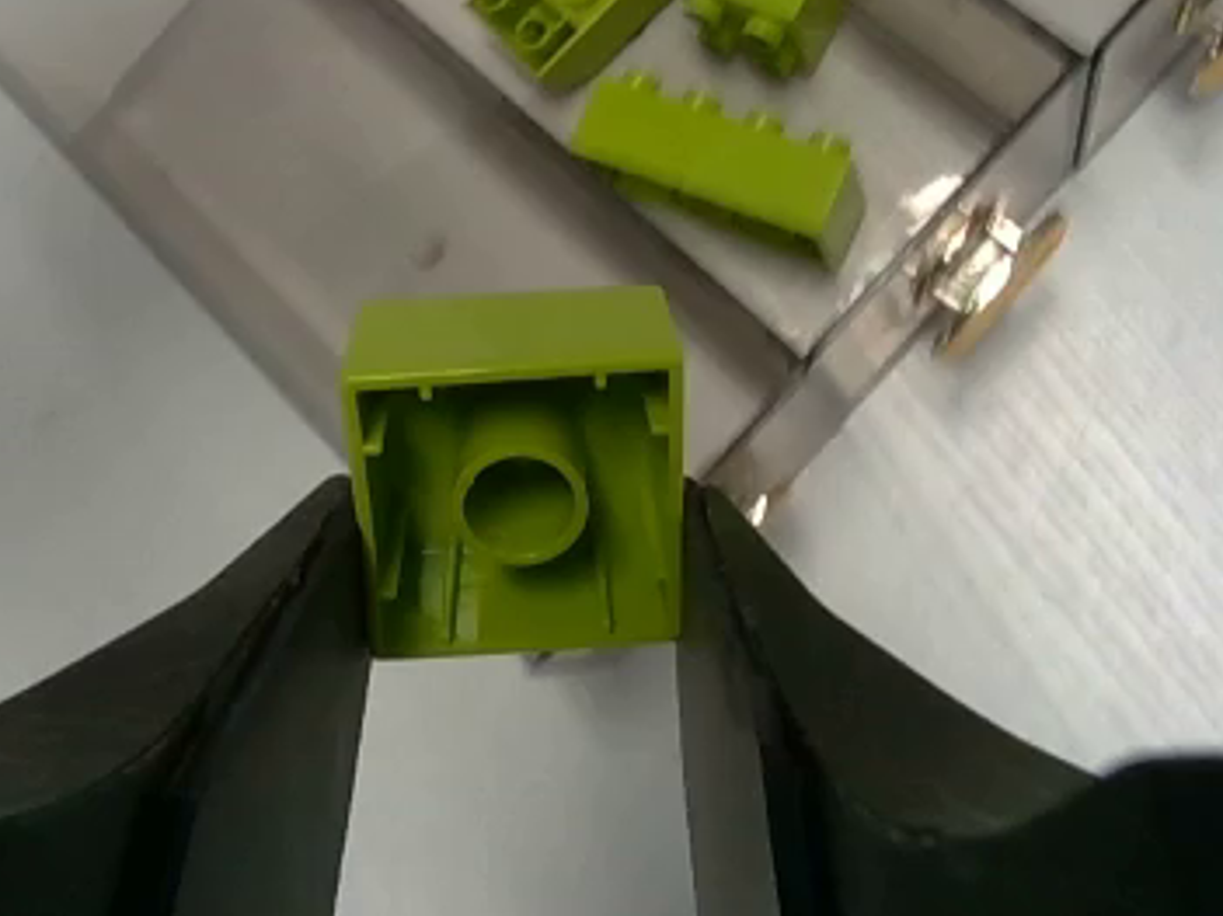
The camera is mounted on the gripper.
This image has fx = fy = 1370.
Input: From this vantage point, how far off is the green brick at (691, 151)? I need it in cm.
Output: Roughly 30.8 cm from the viewpoint.
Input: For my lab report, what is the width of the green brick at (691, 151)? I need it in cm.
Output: Maybe 2.2 cm.
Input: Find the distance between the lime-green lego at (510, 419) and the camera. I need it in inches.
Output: 5.3 in.
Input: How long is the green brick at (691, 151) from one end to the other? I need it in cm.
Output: around 6.7 cm
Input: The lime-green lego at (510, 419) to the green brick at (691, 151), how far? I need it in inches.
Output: About 7.3 in.
